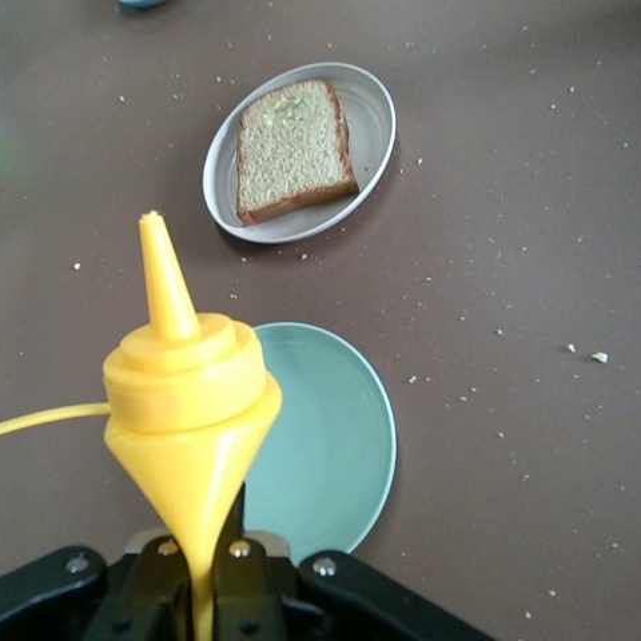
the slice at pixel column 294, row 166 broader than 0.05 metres yes
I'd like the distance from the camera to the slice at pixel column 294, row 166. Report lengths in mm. 483 millimetres
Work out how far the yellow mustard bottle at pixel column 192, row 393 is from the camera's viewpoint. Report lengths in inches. 4.6 inches
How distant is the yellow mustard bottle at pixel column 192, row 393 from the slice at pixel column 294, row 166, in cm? 40.3 centimetres
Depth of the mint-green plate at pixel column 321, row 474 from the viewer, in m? 0.395 metres
